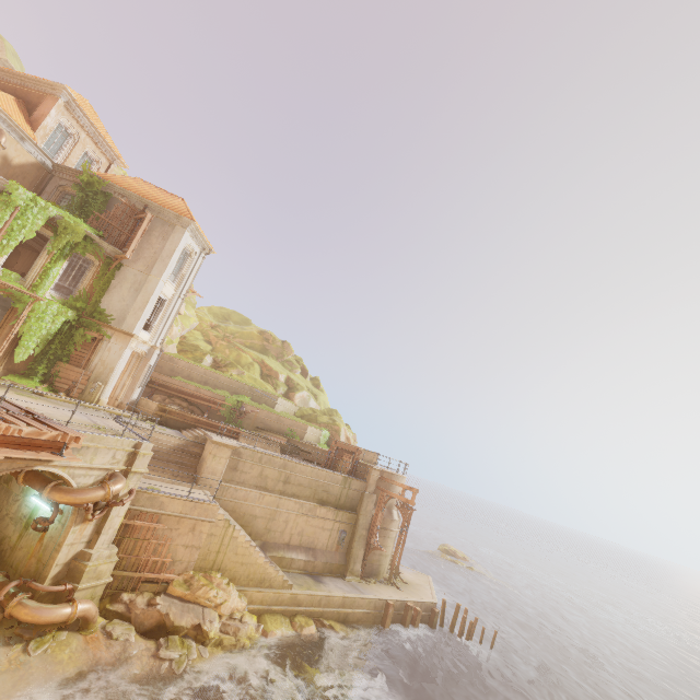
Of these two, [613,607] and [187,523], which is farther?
[613,607]

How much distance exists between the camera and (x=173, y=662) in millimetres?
12836

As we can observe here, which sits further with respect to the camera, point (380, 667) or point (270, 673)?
point (380, 667)

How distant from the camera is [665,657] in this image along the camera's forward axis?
125ft

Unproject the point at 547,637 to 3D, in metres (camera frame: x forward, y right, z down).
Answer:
(31.95, 18.02, 26.21)

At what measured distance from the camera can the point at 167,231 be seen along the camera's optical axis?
913 inches

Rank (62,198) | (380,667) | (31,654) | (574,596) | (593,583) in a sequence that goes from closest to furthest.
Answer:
(31,654), (380,667), (62,198), (574,596), (593,583)

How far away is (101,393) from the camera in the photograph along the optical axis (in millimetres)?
20297

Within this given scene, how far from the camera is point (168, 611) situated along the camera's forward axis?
550 inches

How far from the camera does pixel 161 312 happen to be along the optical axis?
2414cm

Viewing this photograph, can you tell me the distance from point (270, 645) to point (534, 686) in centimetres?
1806

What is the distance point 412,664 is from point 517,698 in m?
6.38

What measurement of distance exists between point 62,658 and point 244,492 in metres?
9.24

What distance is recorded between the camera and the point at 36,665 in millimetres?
10656

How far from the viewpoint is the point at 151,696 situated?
11492 mm

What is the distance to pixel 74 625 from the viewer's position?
12258 millimetres

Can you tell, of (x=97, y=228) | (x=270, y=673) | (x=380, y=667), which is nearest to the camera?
(x=270, y=673)

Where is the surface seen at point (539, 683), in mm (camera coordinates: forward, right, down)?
(22734, 12326, 21633)

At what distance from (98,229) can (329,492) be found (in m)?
21.5

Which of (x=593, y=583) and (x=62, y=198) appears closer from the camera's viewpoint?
(x=62, y=198)

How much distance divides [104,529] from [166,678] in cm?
559

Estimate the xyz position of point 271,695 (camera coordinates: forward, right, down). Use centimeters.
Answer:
(1309, -293, 1291)

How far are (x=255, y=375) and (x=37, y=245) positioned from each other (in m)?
19.5
